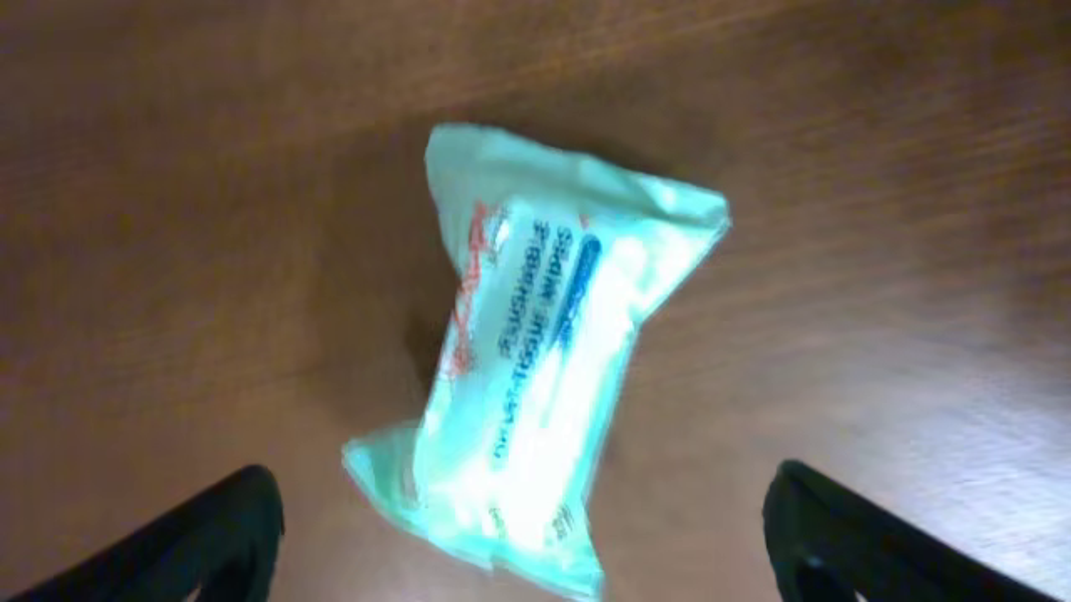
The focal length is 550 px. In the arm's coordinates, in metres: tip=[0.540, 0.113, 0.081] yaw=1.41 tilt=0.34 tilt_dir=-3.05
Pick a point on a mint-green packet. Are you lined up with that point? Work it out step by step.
Mint-green packet: at (489, 485)
Spot straight below the gripper: (549, 416)
Error right in the picture ≈ -0.015 m
Error up in the picture ≈ -0.020 m
Picture right, in the arm's axes = (cos(yaw), sin(yaw)) = (cos(1.41), sin(1.41)) = (0.160, 0.987)
Picture up, in the arm's axes = (-sin(yaw), cos(yaw)) = (-0.987, 0.160)
Move = error right × picture right + error up × picture up = -0.015 × (0.160, 0.987) + (-0.020) × (-0.987, 0.160) = (0.017, -0.018) m
Target = tip + move = (0.540, 0.113) + (0.017, -0.018) = (0.557, 0.095) m
Distance to move = √(0.017² + (-0.018)²) = 0.025 m
Lined up (within 0.02 m)? 0.025 ≥ 0.02, so no
